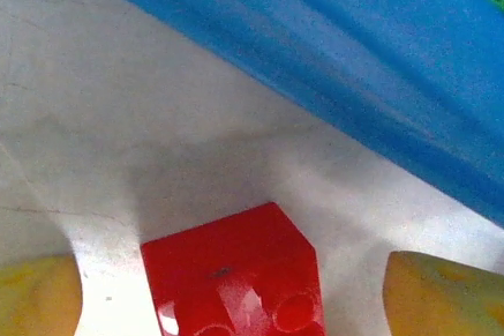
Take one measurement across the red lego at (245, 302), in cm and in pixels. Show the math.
True span ≈ 3.0 cm
Edges: (159, 323), (319, 286)
Span in the image = √((319 − 159)² + (323 − 286)²) = 164 px
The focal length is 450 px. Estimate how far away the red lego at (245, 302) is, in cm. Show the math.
Distance = focal length × true span / span in the image = 450 × 3.0 / 164 = 8.2 cm
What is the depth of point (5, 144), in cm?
8.1
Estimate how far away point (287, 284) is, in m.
0.083
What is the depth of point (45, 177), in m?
0.085
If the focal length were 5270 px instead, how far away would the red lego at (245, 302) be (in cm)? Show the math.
Distance = focal length × true span / span in the image = 5270 × 3.0 / 164 = 96.4 cm
